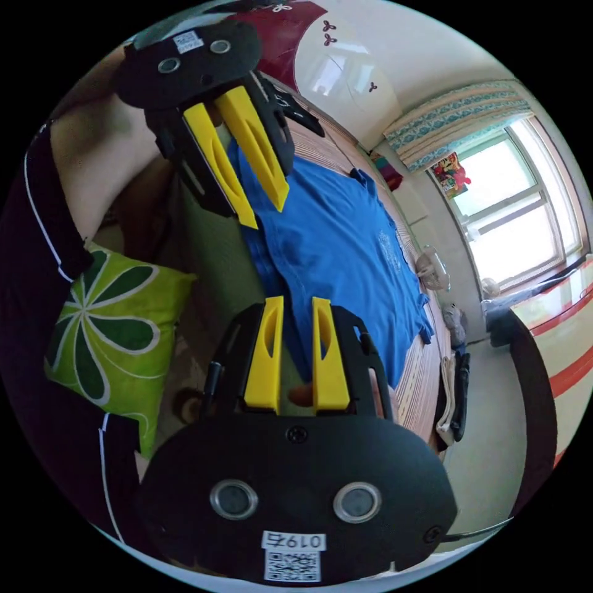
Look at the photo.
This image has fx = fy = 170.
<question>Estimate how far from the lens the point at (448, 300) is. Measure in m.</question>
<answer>1.96 m</answer>
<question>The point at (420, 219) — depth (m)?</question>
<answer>1.90 m</answer>
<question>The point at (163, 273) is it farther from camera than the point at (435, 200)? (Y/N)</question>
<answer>N</answer>
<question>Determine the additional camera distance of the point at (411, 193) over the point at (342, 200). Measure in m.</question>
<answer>1.37 m</answer>
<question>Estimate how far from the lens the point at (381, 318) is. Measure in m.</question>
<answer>0.41 m</answer>
